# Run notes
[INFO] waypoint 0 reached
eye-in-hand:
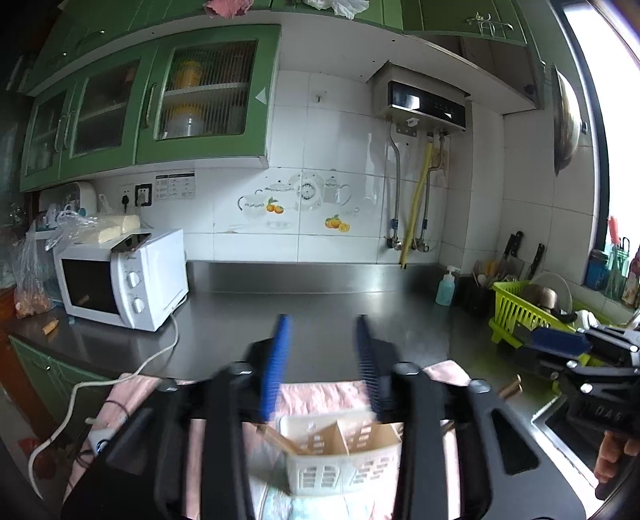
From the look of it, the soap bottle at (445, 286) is 0.91 m from the camera.
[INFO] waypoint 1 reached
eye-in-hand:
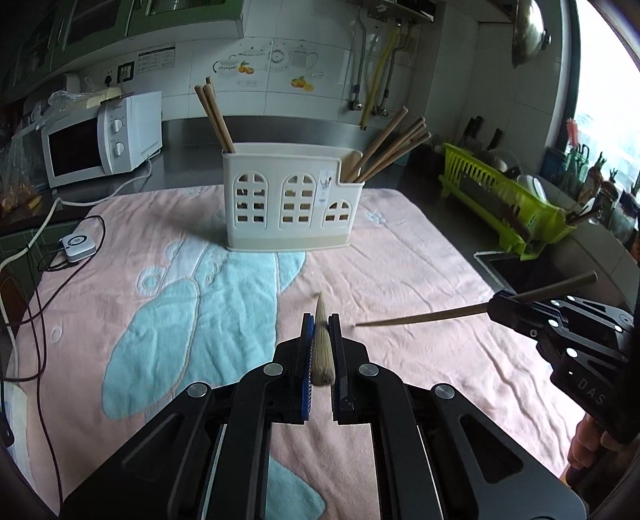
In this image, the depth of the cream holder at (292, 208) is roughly 0.32 m.
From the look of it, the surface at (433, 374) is 0.23 m from the camera.
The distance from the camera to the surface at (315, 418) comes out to 0.18 m.
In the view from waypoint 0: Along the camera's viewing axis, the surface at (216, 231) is 0.87 m out.
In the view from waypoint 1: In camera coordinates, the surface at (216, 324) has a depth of 0.24 m.
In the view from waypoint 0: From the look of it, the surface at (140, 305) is 0.53 m from the camera.
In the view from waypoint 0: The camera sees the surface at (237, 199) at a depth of 0.86 m.
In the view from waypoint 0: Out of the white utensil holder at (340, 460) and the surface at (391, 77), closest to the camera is the white utensil holder at (340, 460).
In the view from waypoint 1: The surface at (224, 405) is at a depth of 0.06 m.
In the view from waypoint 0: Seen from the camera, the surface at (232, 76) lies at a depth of 0.51 m.
